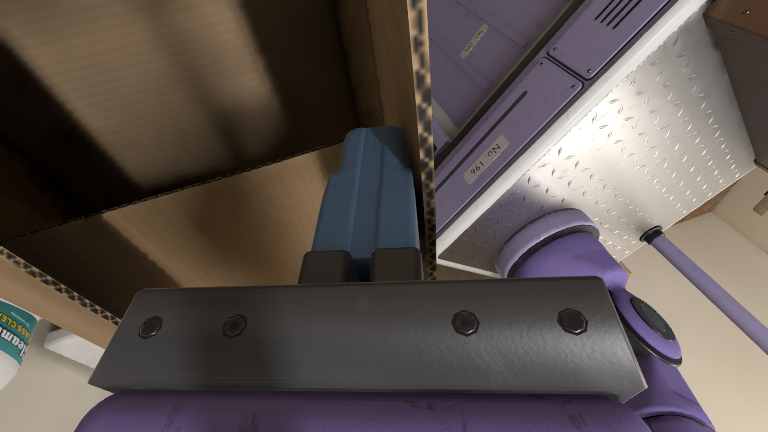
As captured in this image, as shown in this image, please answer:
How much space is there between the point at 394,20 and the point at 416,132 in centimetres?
2.7

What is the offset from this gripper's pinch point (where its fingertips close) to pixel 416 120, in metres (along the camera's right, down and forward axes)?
(0.008, -0.004, -0.050)

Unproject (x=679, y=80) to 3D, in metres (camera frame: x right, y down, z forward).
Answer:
(0.391, -0.179, 0.463)

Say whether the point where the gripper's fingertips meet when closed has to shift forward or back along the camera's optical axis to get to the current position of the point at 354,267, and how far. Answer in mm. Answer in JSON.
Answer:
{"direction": "back", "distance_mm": 45}

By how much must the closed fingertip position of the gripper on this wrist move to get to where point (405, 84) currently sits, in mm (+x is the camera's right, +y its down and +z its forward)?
(6, -15, -44)

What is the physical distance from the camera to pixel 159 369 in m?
0.063

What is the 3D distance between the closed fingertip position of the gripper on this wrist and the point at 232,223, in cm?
20.9

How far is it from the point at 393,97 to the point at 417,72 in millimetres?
64

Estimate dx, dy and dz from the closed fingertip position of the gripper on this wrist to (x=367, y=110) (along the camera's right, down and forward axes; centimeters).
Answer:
(-1.5, -8.1, 19.8)

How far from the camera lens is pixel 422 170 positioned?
0.091 meters

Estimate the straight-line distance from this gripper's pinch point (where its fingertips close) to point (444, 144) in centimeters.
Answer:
51.9

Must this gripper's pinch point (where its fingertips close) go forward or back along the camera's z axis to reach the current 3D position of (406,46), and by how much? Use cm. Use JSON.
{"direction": "back", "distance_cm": 5.9}

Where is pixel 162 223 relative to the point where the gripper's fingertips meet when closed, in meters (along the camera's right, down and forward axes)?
(-0.172, 0.023, 0.143)

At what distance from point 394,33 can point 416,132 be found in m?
0.027

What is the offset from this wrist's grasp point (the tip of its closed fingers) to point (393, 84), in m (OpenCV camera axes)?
(0.004, -0.028, -0.009)

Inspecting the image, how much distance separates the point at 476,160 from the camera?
555mm

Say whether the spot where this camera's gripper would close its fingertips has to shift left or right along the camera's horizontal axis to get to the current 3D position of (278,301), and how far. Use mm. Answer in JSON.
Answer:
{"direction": "left", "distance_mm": 20}

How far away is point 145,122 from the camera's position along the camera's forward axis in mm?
342

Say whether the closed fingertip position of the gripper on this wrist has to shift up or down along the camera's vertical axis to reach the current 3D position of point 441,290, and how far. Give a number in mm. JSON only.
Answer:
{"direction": "down", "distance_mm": 32}

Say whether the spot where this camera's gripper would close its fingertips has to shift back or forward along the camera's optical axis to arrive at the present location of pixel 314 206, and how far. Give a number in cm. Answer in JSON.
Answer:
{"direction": "forward", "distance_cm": 17.9}
